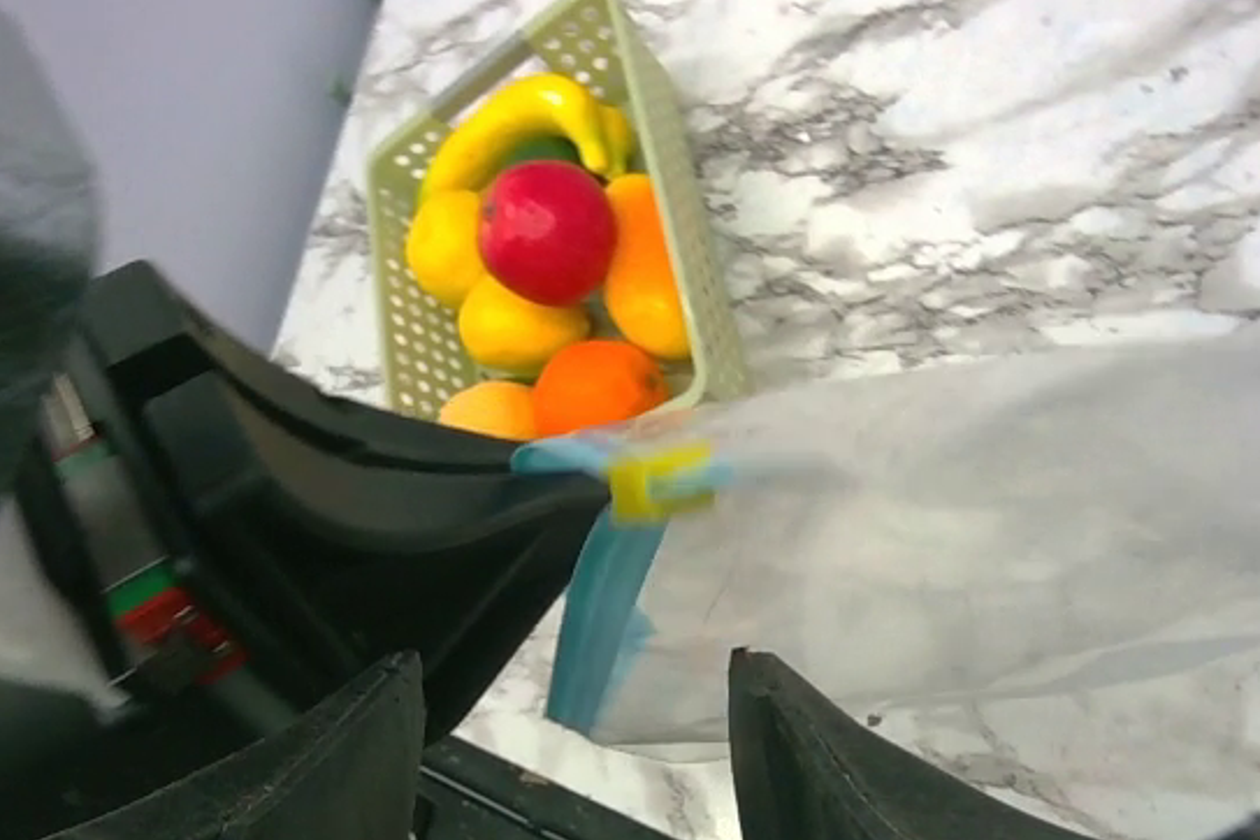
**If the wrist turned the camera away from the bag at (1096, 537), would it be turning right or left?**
Left.

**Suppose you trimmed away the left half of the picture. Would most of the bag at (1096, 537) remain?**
Yes.

